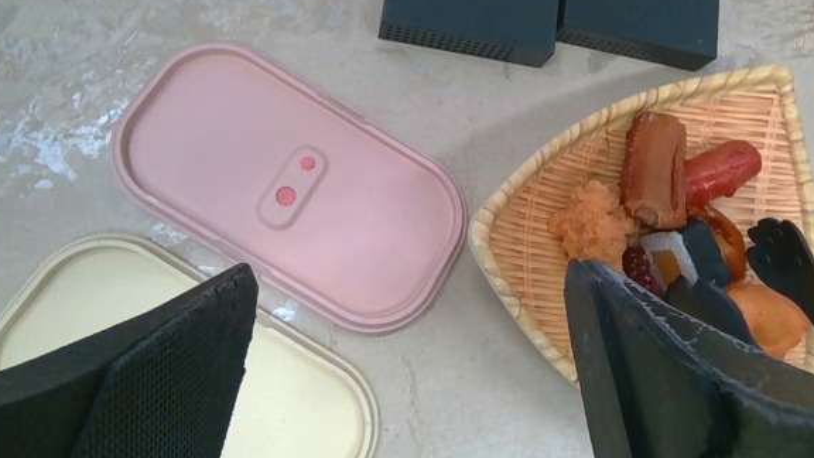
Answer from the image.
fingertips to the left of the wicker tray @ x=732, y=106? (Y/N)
Y
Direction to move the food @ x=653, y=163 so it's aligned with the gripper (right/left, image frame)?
left
